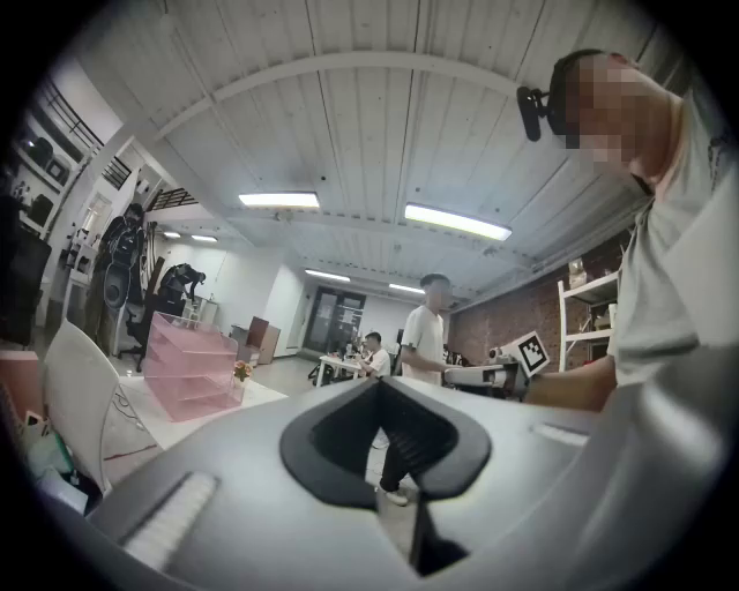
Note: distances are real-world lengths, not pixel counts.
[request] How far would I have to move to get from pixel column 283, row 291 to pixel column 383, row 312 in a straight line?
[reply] Around 2.84 meters.
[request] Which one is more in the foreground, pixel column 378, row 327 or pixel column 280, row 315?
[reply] Pixel column 280, row 315 is closer to the camera.
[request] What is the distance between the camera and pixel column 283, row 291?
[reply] Roughly 4.20 meters.
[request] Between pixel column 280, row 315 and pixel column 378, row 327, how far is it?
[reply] 2.71 meters or so.
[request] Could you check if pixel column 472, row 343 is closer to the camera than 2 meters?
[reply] no
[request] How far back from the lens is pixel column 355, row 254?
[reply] I'd say 3.86 meters.
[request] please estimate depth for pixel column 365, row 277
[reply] 4.58 meters from the camera.
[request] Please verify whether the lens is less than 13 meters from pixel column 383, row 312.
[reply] yes
